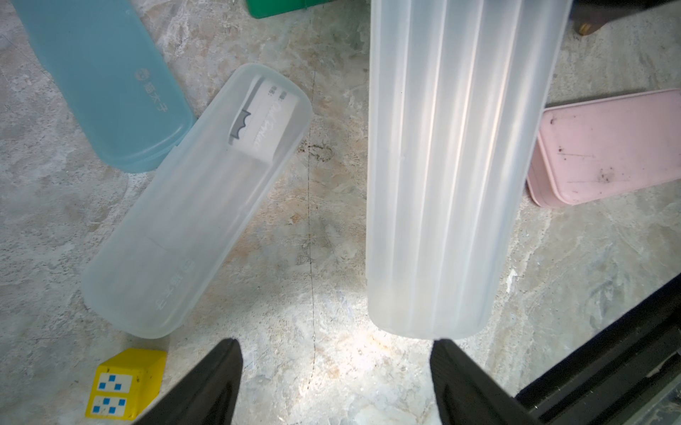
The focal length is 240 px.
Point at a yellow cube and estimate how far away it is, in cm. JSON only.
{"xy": [125, 383], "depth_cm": 15.1}
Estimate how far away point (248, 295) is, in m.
0.199
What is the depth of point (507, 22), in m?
0.092
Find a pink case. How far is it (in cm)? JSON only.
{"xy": [607, 147], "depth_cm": 22.2}
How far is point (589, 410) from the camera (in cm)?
21.3
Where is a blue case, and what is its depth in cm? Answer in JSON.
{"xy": [103, 73], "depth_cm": 18.8}
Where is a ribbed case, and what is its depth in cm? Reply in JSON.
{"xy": [453, 165], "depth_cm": 11.2}
